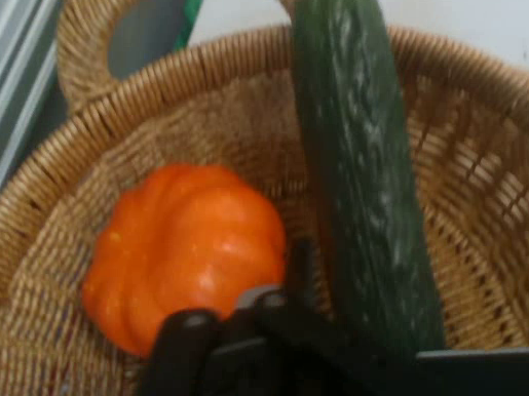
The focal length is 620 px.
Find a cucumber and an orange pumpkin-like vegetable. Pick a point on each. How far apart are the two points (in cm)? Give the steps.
Cucumber: pixel (366, 200), depth ≈ 15.1 cm
Orange pumpkin-like vegetable: pixel (183, 252), depth ≈ 20.8 cm
Offset in the image plane ≈ 6.1 cm
Depth offset = 20.8 - 15.1 = 5.7 cm
Total distance = √(offset in the image plane² + depth offset²) = √(6.1² + 5.7²) = 8.3 cm
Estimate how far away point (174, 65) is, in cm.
23.7
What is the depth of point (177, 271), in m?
0.206
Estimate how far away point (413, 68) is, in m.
0.240
